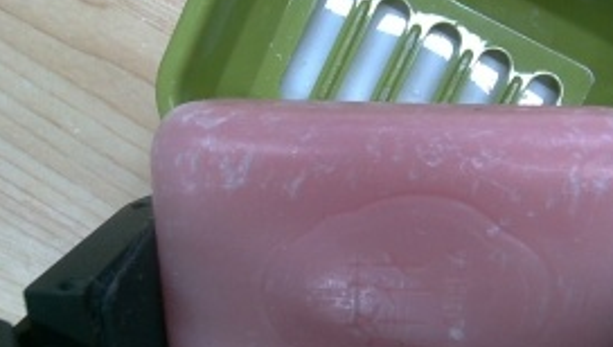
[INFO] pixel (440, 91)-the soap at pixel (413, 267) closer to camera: The soap at pixel (413, 267).
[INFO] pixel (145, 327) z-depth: 7.2 centimeters.
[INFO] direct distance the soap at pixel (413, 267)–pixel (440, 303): 0.7 centimeters.
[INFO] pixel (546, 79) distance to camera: 14.0 centimeters.
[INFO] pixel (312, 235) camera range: 6.6 centimeters.
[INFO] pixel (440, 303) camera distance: 6.5 centimeters.
